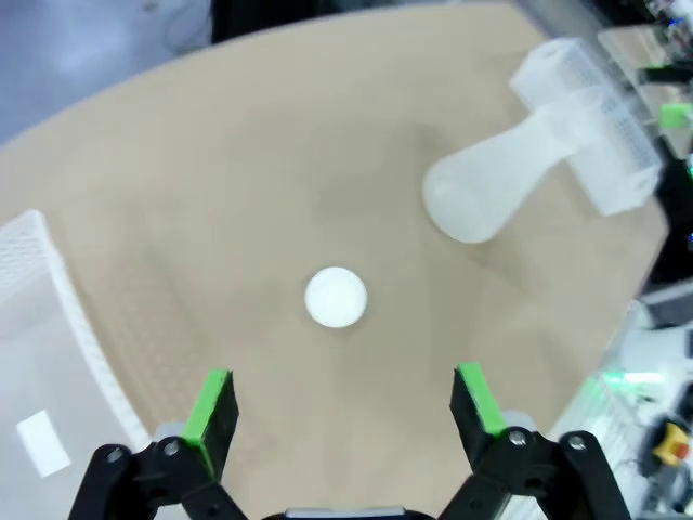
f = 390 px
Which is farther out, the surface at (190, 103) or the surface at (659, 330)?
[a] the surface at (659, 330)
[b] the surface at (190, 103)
[a] the surface at (659, 330)

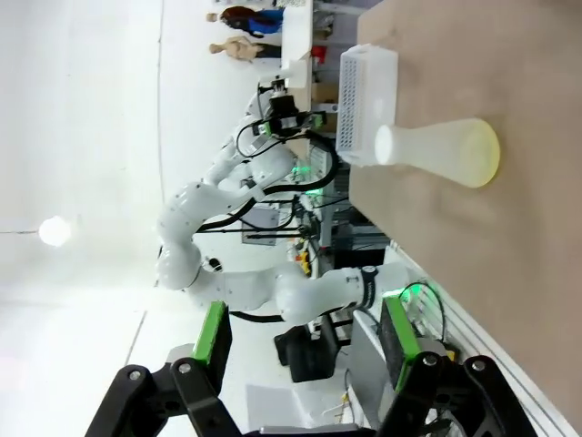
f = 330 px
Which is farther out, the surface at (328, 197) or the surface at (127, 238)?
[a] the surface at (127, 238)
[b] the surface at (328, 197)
[a] the surface at (127, 238)

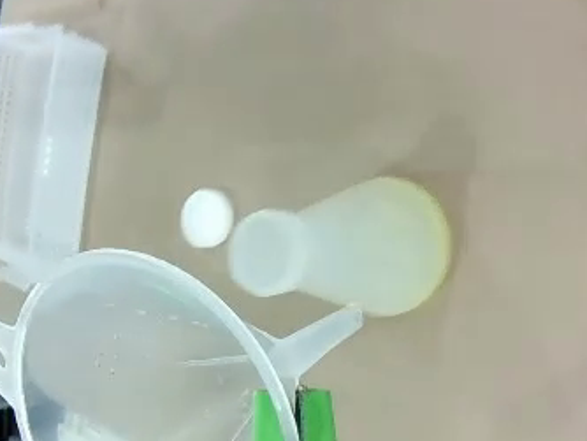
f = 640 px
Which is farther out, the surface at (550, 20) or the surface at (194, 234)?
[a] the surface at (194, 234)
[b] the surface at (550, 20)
[a] the surface at (194, 234)

